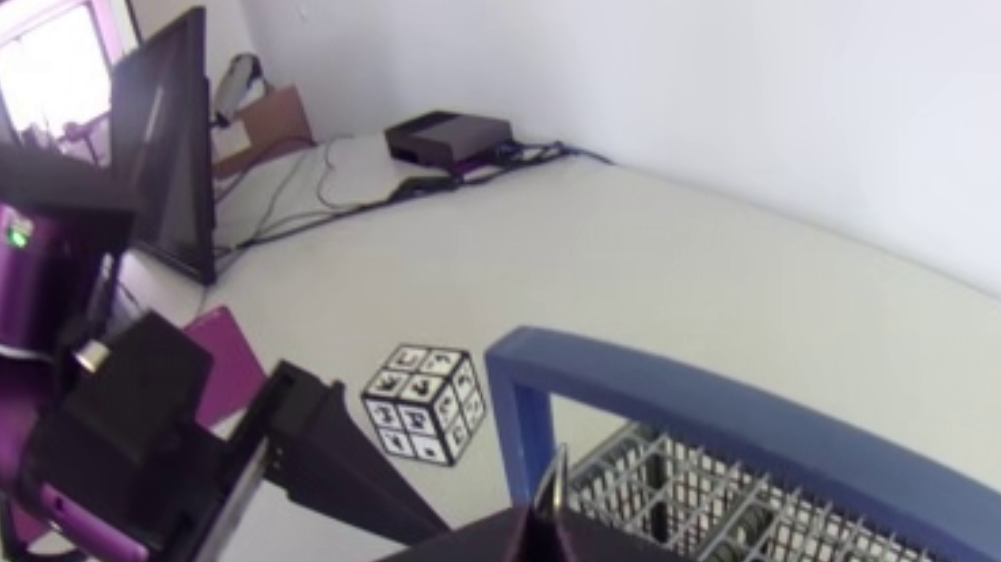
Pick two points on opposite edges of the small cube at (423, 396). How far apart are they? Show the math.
Physical size ≈ 8.2 cm
Edge pixels: (417, 460), (428, 346)
Apparent size = √((428 − 417)² + (460 − 346)²) = 115 px
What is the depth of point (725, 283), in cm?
55.7
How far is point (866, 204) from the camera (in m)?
0.57
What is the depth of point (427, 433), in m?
0.42
